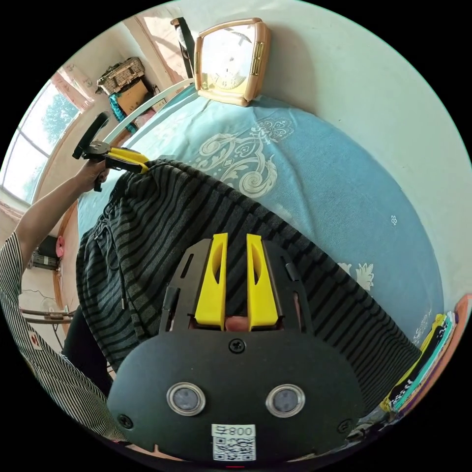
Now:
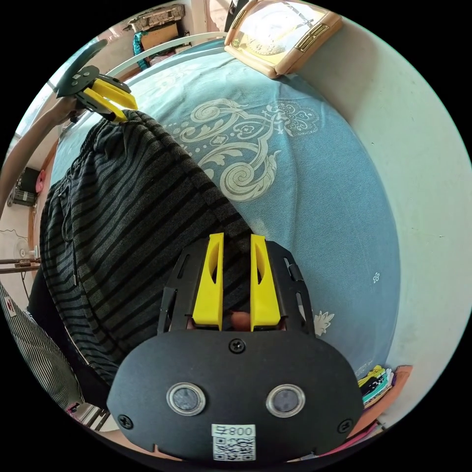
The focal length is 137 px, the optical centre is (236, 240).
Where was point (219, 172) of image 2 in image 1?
[237, 183]
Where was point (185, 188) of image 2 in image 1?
[217, 197]
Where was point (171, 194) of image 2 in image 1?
[207, 204]
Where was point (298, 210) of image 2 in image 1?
[303, 188]
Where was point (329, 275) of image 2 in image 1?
[350, 229]
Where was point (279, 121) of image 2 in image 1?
[264, 135]
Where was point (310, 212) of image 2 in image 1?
[313, 187]
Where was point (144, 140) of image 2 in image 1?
[173, 174]
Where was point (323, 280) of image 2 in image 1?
[348, 234]
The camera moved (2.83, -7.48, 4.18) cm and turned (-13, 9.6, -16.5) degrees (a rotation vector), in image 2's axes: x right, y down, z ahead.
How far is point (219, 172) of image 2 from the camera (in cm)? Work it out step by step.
In image 1: (237, 183)
Lens distortion: small
With the camera's turn undone = (237, 183) rotated by (13, -9.6, 16.5) degrees = (236, 142)
Disparity in y = 142 - 172 = -30 px
Pixels from centre = 142 - 240 = -98 px
Depth = (focal length · move down - pixels from centre · move ahead) / disparity = (137 · (-7.48) - (-98) · 4.18) / (-30) = (-1024.76 - (-409.64)) / (-30) = -615.12 / (-30) = 20.5 cm
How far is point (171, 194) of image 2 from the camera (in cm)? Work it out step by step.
In image 1: (207, 204)
Lens distortion: too large to triangulate
Estimated depth ≈ 17.9 cm
